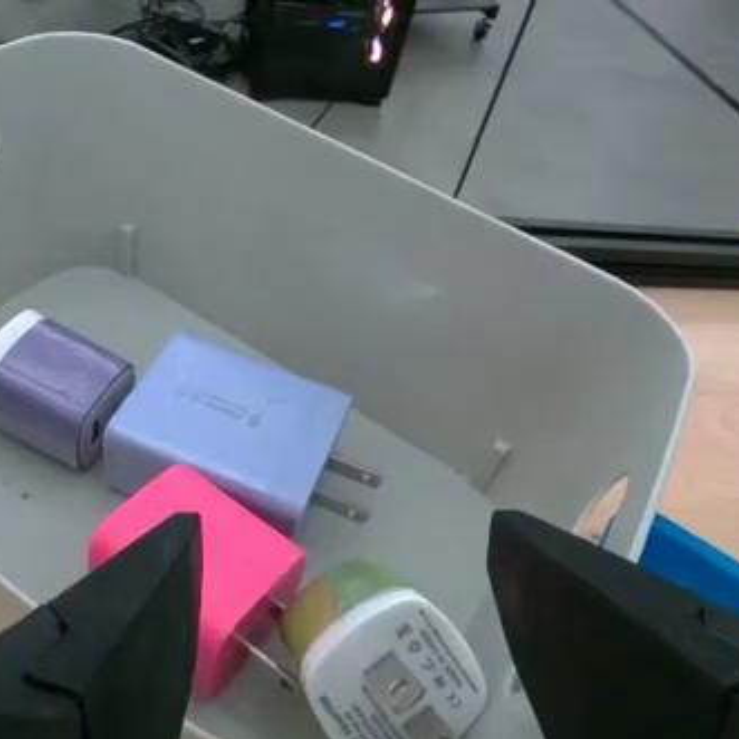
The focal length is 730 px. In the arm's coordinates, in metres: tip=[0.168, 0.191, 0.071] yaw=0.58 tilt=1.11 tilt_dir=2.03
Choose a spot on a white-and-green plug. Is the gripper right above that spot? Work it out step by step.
White-and-green plug: pixel (382, 666)
Spot straight below the gripper: (242, 723)
Error right in the picture ≈ 0.017 m
Error up in the picture ≈ -0.005 m, after correcting for the viewing angle (in raw pixels, the point is above the landing spot)
Picture right, in the arm's axes = (cos(yaw), sin(yaw)) = (cos(0.58), sin(0.58)) = (0.836, 0.548)
Picture up, in the arm's axes = (-sin(yaw), cos(yaw)) = (-0.548, 0.836)
Move = error right × picture right + error up × picture up = 0.017 × (0.836, 0.548) + (-0.005) × (-0.548, 0.836) = (0.017, 0.005) m
Target = tip + move = (0.168, 0.191) + (0.017, 0.005) = (0.185, 0.196) m
Length of the move = √(0.017² + 0.005²) = 0.018 m
Lined up (within 0.02 m)? 0.018 < 0.02, so yes
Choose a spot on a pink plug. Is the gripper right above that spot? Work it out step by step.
Pink plug: pixel (222, 583)
Spot straight below the gripper: (242, 723)
Error right in the picture ≈ -0.010 m
Error up in the picture ≈ 0.019 m
Picture right, in the arm's axes = (cos(yaw), sin(yaw)) = (cos(0.58), sin(0.58)) = (0.836, 0.548)
Picture up, in the arm's axes = (-sin(yaw), cos(yaw)) = (-0.548, 0.836)
Move = error right × picture right + error up × picture up = -0.010 × (0.836, 0.548) + 0.019 × (-0.548, 0.836) = (-0.019, 0.010) m
Target = tip + move = (0.168, 0.191) + (-0.019, 0.010) = (0.149, 0.201) m
Length of the move = √((-0.019)² + 0.010²) = 0.021 m
Lined up (within 0.02 m)? 0.021 ≥ 0.02, so no
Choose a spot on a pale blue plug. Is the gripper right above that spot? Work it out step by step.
Pale blue plug: pixel (228, 418)
Spot straight below the gripper: (242, 723)
Error right in the picture ≈ -0.011 m
Error up in the picture ≈ 0.067 m
Picture right, in the arm's axes = (cos(yaw), sin(yaw)) = (cos(0.58), sin(0.58)) = (0.836, 0.548)
Picture up, in the arm's axes = (-sin(yaw), cos(yaw)) = (-0.548, 0.836)
Move = error right × picture right + error up × picture up = -0.011 × (0.836, 0.548) + 0.067 × (-0.548, 0.836) = (-0.046, 0.050) m
Target = tip + move = (0.168, 0.191) + (-0.046, 0.050) = (0.122, 0.241) m
Length of the move = √((-0.046)² + 0.050²) = 0.068 m
Lined up (within 0.02 m)? 0.068 ≥ 0.02, so no
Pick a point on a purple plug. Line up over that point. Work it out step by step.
Purple plug: pixel (52, 382)
Spot straight below the gripper: (242, 723)
Error right in the picture ≈ -0.058 m
Error up in the picture ≈ 0.075 m
Picture right, in the arm's axes = (cos(yaw), sin(yaw)) = (cos(0.58), sin(0.58)) = (0.836, 0.548)
Picture up, in the arm's axes = (-sin(yaw), cos(yaw)) = (-0.548, 0.836)
Move = error right × picture right + error up × picture up = -0.058 × (0.836, 0.548) + 0.075 × (-0.548, 0.836) = (-0.090, 0.031) m
Target = tip + move = (0.168, 0.191) + (-0.090, 0.031) = (0.078, 0.222) m
Length of the move = √((-0.090)² + 0.031²) = 0.095 m
Lined up already (within 0.02 m)? 0.095 ≥ 0.02, so no
